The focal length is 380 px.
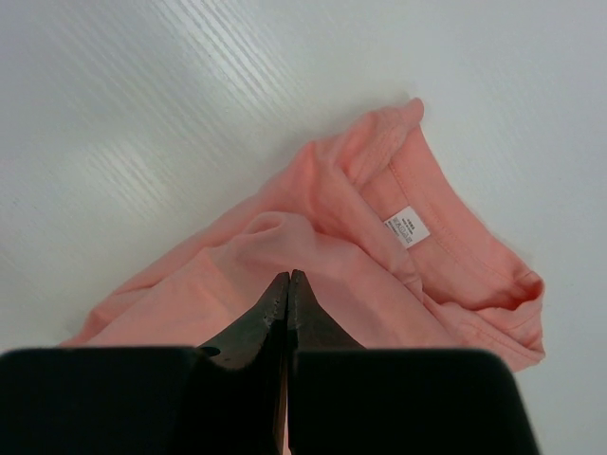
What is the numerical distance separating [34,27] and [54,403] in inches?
9.54

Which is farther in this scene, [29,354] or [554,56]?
[554,56]

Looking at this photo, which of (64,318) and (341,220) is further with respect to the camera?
(64,318)

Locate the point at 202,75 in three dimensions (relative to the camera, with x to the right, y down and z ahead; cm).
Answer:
(-5.7, -8.7, 20.8)

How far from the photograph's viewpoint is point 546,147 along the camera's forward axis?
225 millimetres

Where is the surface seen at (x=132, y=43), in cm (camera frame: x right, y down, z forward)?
(-9.4, -10.2, 20.2)

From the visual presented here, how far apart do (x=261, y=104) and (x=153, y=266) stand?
12.0 cm

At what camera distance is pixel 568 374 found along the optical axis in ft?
0.893

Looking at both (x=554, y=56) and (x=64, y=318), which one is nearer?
(x=554, y=56)

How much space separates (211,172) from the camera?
0.733 feet

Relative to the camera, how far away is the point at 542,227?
0.785ft

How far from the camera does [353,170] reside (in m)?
0.198

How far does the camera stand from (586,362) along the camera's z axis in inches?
10.62

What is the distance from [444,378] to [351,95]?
203 millimetres

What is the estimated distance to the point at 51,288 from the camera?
24.1cm

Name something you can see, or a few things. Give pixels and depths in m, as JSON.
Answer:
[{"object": "salmon-pink shirt", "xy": [446, 256], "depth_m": 0.235}]

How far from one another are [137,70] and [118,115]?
0.027 meters

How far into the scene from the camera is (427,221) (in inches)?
9.05
